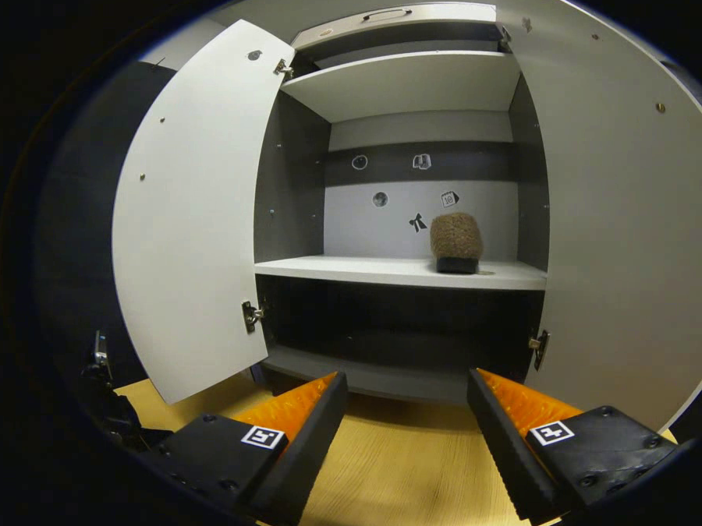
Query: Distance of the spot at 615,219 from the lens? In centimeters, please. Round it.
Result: 10 cm.
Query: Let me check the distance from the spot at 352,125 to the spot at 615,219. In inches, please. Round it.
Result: 27 in.
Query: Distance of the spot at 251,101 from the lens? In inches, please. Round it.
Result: 14 in.
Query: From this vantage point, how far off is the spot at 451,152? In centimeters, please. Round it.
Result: 52 cm.
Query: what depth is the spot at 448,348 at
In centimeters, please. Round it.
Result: 45 cm.
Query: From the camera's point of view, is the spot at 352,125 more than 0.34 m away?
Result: Yes.
